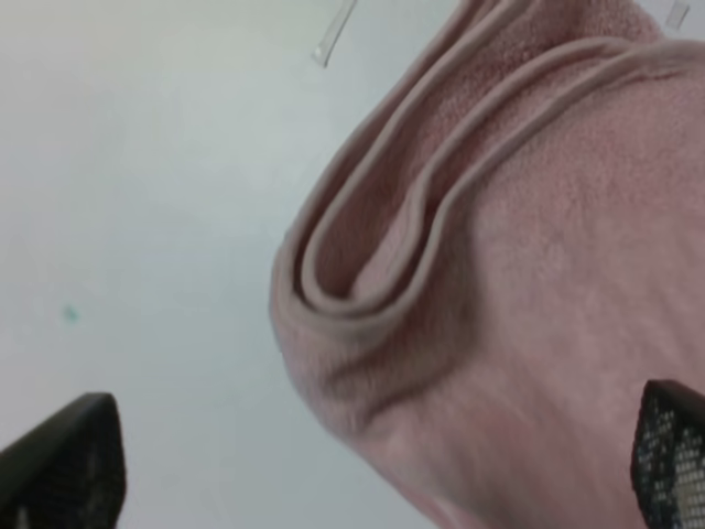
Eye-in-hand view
### Check: the plush towel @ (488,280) lies to the left of the end effector? True or false?
false

### Along the line the hand is pointing, how far ahead of the fingertips does the plush towel lie?
13.2 cm

